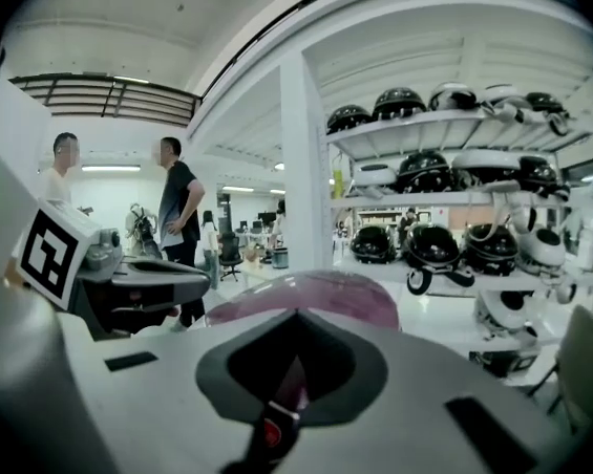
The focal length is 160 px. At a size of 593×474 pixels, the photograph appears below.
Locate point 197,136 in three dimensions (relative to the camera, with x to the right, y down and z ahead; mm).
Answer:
(-1559, -1555, 1985)

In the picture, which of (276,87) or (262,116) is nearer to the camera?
(276,87)

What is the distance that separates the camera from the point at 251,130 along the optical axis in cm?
230.0

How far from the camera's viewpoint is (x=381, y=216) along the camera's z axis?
5158 mm

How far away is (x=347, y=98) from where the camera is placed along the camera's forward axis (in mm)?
1580

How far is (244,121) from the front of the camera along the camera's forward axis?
196.9cm

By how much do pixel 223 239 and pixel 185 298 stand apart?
13.094 feet

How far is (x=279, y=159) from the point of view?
383.9cm

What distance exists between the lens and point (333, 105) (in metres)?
1.764

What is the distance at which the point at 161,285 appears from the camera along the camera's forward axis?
116 mm

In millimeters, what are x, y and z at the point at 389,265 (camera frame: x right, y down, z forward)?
(584, 186, 902)

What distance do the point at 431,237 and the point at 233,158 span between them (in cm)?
351.5

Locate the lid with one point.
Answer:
[315, 293]

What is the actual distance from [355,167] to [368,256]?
88.4 centimetres

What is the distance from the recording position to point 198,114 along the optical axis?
173.7 centimetres

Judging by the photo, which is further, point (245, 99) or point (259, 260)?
point (259, 260)

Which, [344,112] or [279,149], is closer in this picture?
[344,112]

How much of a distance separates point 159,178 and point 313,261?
4.014 m
